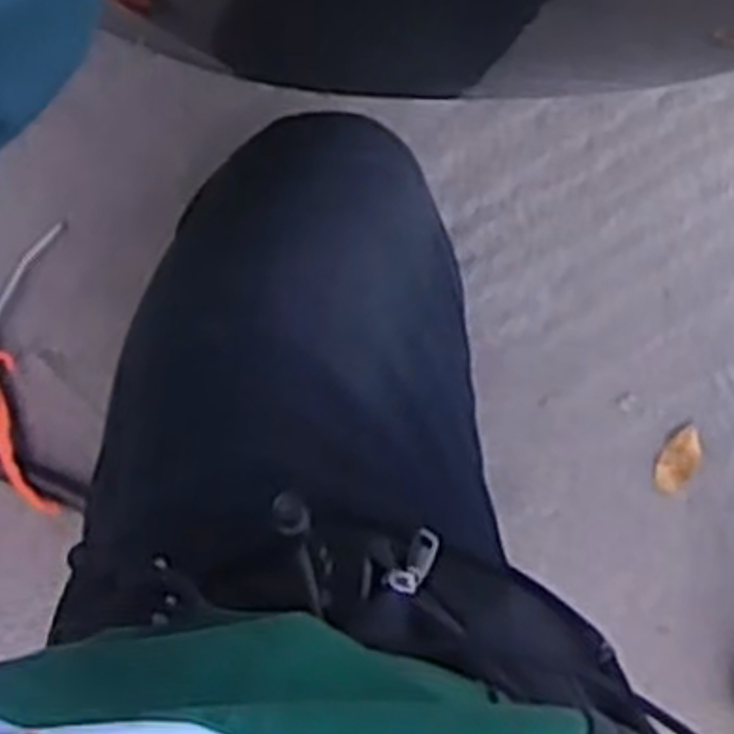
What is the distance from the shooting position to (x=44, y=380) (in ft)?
2.96

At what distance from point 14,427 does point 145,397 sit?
0.26 meters

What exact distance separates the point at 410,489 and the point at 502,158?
0.991ft

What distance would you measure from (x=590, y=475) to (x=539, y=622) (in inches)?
13.56

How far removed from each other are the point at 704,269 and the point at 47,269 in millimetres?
467

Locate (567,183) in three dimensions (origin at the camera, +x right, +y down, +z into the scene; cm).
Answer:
(14.0, -12.9, 86.9)

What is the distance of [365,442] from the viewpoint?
659mm

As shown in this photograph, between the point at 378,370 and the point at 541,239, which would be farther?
the point at 541,239

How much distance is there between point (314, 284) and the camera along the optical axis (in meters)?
0.67

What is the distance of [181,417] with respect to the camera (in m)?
0.65

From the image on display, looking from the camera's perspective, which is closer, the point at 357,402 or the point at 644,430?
the point at 357,402

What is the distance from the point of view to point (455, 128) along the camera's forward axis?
2.851ft

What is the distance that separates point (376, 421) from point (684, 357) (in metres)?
0.31

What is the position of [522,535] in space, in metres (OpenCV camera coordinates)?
(0.108, 0.116, 0.895)

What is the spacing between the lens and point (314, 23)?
2.200ft

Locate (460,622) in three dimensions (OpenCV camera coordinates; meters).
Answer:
(0.038, 0.102, 0.522)

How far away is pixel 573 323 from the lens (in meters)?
0.89

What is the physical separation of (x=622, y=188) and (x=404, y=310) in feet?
0.83

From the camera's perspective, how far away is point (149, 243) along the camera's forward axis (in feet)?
2.90

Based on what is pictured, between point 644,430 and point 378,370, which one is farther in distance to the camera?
point 644,430

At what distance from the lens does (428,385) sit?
685mm
